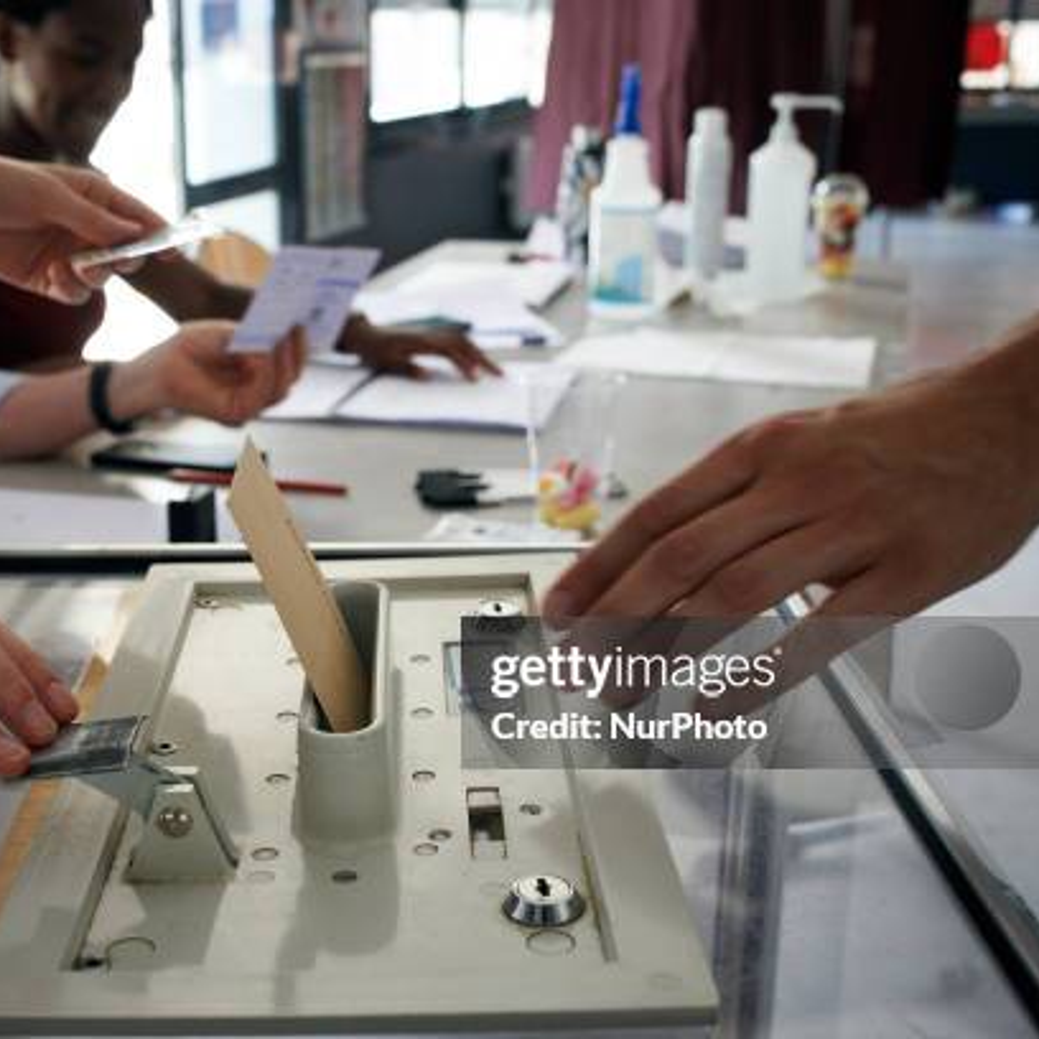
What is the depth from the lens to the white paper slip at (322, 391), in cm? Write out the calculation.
Edge pixels: (262, 416), (370, 374)
True size across the view ≈ 14.3 cm
Size in pixels = sqrt((370 - 262)^2 + (416 - 374)^2) = 116 px
Focal length ≈ 1480 px
Depth = focal length * true size / size in pixels = 1480 * 14.3 / 116 = 182.4 cm
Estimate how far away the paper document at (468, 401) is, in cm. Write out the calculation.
Edge pixels: (346, 398), (564, 398)
True size across the view ≈ 25.9 cm
Size in pixels = 564 - 346 = 218 px
Depth = focal length * true size / size in pixels = 1480 * 25.9 / 218 = 175.8 cm
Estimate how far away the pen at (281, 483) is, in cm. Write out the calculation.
Edge pixels: (170, 474), (348, 491)
True size across the view ≈ 17.8 cm
Size in pixels = sqrt((348 - 170)^2 + (491 - 474)^2) = 179 px
Depth = focal length * true size / size in pixels = 1480 * 17.8 / 179 = 147.2 cm
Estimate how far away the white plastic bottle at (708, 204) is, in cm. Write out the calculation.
Edge pixels: (711, 106), (705, 280)
True size across the view ≈ 26.1 cm
Size in pixels = sqrt((711 - 705)^2 + (280 - 106)^2) = 174 px
Depth = focal length * true size / size in pixels = 1480 * 26.1 / 174 = 222.0 cm
